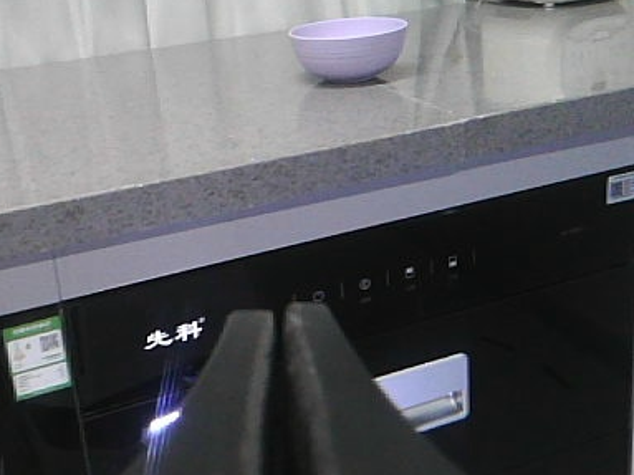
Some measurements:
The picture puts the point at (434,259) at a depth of 79.4 cm.
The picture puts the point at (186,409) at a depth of 8.8 cm.
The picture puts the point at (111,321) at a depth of 68.5 cm.
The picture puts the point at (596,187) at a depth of 84.2 cm.
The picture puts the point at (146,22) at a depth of 122.8 cm.
